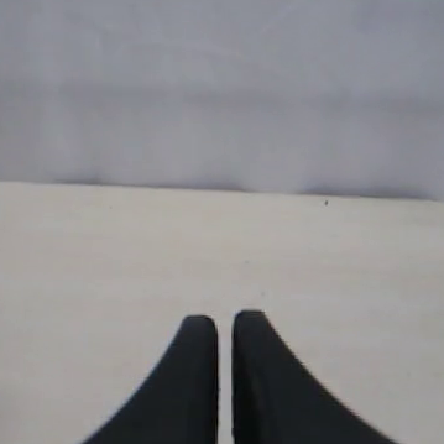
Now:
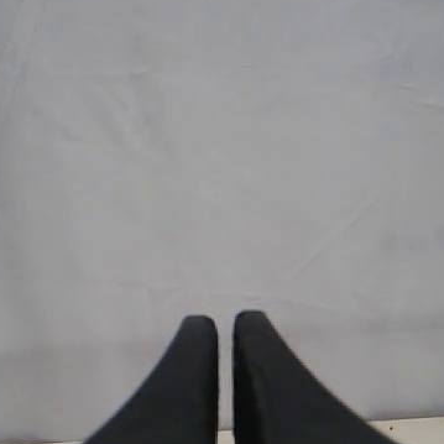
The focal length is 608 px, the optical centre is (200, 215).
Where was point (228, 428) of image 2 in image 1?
[169, 186]
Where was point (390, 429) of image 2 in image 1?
[325, 203]
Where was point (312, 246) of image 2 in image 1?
[286, 6]
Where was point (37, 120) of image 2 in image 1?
out of view
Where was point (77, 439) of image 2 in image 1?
[14, 179]
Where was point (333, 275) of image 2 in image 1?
[302, 41]
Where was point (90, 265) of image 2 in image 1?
out of view
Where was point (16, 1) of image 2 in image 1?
out of view
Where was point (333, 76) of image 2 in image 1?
out of view
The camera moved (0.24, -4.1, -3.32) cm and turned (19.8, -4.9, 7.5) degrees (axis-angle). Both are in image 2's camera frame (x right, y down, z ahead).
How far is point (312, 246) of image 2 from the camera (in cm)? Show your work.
Match in image 1: (286, 6)
Lens distortion: small
Without the rotation = (286, 6) rotated by (-19.8, 4.9, -7.5) degrees = (320, 210)
Disparity in y = 210 - 246 = -36 px
Pixels from centre = 210 - 215 = -5 px
Depth = (focal length * move down - pixels from centre * move ahead) / disparity = (608 * (-4.1) - (-5) * (-3.32)) / (-36) = (-2492.8 - 16.6) / (-36) = -2509.4 / (-36) = 69.7 cm
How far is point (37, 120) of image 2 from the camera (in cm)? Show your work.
Match in image 1: out of view, so can't triangulate
Depth: about 71.5 cm
